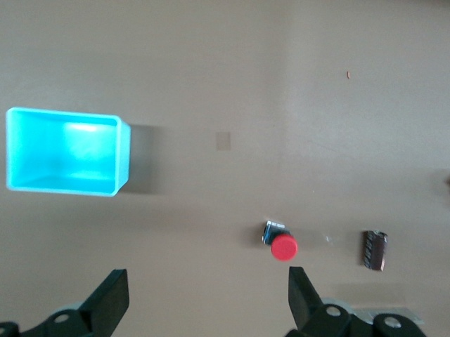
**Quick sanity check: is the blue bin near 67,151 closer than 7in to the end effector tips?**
no

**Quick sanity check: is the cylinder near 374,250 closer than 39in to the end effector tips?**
yes

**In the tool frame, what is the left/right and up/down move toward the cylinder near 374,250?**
right by 10.3in / down by 3.9in

